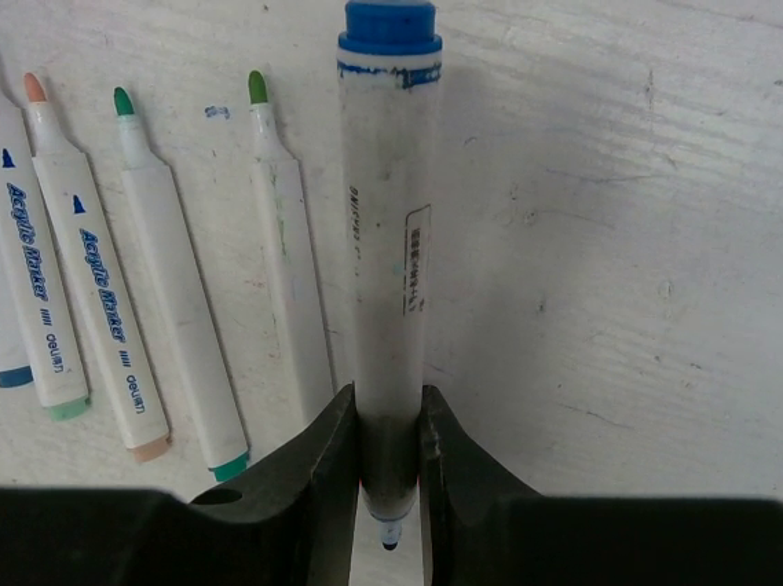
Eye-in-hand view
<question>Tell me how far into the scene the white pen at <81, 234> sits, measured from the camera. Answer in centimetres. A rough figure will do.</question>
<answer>15 centimetres</answer>
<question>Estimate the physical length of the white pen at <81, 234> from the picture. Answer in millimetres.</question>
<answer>111 millimetres</answer>
